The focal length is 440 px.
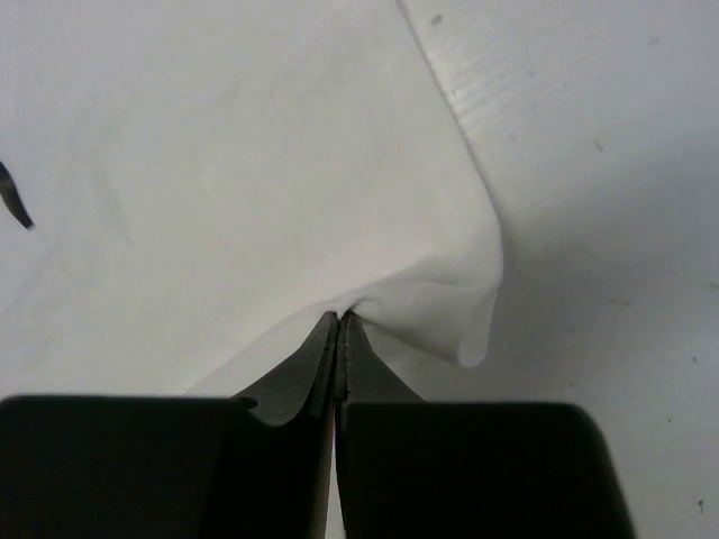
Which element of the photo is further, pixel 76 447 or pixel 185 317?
pixel 185 317

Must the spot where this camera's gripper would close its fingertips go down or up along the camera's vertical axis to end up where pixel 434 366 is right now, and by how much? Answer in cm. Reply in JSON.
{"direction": "down", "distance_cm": 2.1}

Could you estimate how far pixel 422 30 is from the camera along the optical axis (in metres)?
0.159

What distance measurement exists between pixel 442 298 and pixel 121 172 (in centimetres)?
15.0

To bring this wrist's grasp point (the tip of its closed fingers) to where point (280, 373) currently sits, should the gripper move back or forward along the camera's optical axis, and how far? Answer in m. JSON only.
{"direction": "back", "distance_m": 0.057}

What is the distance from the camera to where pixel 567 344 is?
0.557ft

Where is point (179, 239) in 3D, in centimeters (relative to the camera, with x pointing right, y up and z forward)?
(-8.0, 1.6, 19.5)

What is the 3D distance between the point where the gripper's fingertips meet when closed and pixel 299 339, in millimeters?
49

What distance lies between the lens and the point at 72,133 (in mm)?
195

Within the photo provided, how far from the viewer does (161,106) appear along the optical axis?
7.25 inches

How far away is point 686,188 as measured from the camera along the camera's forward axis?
0.497ft

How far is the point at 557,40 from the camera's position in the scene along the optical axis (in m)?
0.151

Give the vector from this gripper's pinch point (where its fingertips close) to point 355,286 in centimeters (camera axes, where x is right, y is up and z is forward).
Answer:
(0.5, 1.2, 3.3)

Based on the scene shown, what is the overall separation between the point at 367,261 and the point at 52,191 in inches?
6.00

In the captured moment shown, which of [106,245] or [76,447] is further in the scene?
[106,245]

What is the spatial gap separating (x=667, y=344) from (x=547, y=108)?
98mm

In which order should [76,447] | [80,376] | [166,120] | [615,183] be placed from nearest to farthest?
[76,447] → [615,183] → [166,120] → [80,376]

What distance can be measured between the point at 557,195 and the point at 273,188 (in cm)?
11.0

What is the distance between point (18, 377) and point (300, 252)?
0.568ft

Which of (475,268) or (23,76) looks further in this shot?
(23,76)

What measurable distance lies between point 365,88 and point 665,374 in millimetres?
157

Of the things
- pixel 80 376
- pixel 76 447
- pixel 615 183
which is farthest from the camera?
pixel 80 376

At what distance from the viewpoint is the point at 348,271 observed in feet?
0.597

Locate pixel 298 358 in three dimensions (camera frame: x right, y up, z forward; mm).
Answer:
(-14, -19, 101)

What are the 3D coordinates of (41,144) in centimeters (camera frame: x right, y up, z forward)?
(-14.6, 6.1, 19.9)

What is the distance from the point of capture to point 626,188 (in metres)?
0.155

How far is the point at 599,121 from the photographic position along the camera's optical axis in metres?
0.153
